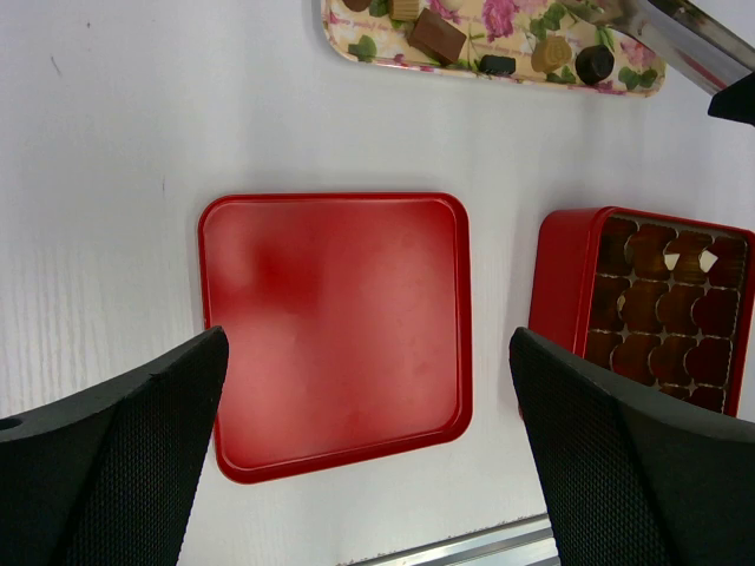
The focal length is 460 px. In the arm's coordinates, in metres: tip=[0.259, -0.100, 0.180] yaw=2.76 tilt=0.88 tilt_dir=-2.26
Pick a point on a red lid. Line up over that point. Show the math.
Red lid: pixel (336, 294)
Where the gripper would land: (283, 302)
Gap right in the picture: about 0.036 m
Gap up in the picture: about 0.004 m
Picture right, in the arm's axes = (cos(yaw), sin(yaw)) = (cos(2.76), sin(2.76)) = (-0.928, 0.372)
Picture up, in the arm's axes = (-sin(yaw), cos(yaw)) = (-0.372, -0.928)
Move = gap right * picture right + gap up * picture up = 0.036 * (-0.928, 0.372) + 0.004 * (-0.372, -0.928) = (-0.035, 0.010) m
Target = tip + move = (0.259, -0.100) + (-0.035, 0.010) = (0.224, -0.090) m
Distance to move = sqrt((-0.035)^2 + 0.010^2) = 0.036 m
Lined up to begin with (within 0.02 m)? 0.036 >= 0.02, so no
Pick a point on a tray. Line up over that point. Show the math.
Tray: pixel (507, 28)
Where the gripper would land: (283, 302)
Gap right in the picture: about 0.165 m
Gap up in the picture: about 0.199 m
Picture right, in the arm's axes = (cos(yaw), sin(yaw)) = (cos(2.76), sin(2.76)) = (-0.928, 0.372)
Picture up, in the arm's axes = (-sin(yaw), cos(yaw)) = (-0.372, -0.928)
Move = gap right * picture right + gap up * picture up = 0.165 * (-0.928, 0.372) + 0.199 * (-0.372, -0.928) = (-0.227, -0.123) m
Target = tip + move = (0.259, -0.100) + (-0.227, -0.123) = (0.032, -0.223) m
Distance to move = sqrt((-0.227)^2 + (-0.123)^2) = 0.258 m
Lined up to begin with (within 0.02 m)? 0.258 >= 0.02, so no
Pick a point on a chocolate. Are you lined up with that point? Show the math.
Chocolate: pixel (437, 38)
Where the gripper would land: (283, 302)
Gap right in the picture: about 0.099 m
Gap up in the picture: about 0.175 m
Picture right, in the arm's axes = (cos(yaw), sin(yaw)) = (cos(2.76), sin(2.76)) = (-0.928, 0.372)
Picture up, in the arm's axes = (-sin(yaw), cos(yaw)) = (-0.372, -0.928)
Move = gap right * picture right + gap up * picture up = 0.099 * (-0.928, 0.372) + 0.175 * (-0.372, -0.928) = (-0.157, -0.126) m
Target = tip + move = (0.259, -0.100) + (-0.157, -0.126) = (0.102, -0.226) m
Distance to move = sqrt((-0.157)^2 + (-0.126)^2) = 0.201 m
Lined up (within 0.02 m)? 0.201 >= 0.02, so no
